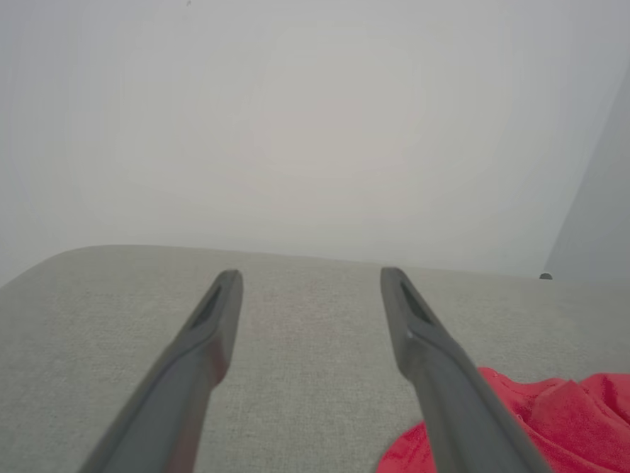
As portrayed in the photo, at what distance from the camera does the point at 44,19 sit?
0.521m

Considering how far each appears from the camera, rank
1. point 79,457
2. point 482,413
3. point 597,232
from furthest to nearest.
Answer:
point 597,232 → point 79,457 → point 482,413

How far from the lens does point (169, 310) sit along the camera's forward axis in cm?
36.5

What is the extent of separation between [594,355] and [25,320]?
584 millimetres

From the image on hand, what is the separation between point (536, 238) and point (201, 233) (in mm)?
696

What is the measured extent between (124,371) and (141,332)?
0.048m

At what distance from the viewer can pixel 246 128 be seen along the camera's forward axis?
61.1cm

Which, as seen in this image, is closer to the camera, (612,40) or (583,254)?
(612,40)

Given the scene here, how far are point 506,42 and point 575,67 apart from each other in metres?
0.142

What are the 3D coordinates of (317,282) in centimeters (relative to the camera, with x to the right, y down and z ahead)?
(0.3, 5.8, 44.2)

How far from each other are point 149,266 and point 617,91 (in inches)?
33.42

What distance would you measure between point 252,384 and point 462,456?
25.5 cm

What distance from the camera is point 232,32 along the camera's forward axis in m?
0.543

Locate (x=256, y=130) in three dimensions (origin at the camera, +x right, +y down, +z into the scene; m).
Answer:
(-0.106, -0.190, 0.614)

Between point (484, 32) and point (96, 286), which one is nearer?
point (96, 286)

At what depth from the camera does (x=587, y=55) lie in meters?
0.580

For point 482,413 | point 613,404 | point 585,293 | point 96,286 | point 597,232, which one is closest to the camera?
point 482,413

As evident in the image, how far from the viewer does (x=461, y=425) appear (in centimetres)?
6.2

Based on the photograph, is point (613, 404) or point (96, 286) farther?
point (96, 286)

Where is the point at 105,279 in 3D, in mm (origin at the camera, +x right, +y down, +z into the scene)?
(-251, 52, 416)

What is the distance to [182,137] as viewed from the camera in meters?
0.614

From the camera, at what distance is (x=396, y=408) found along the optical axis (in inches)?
10.94

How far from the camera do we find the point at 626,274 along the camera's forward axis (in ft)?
2.628
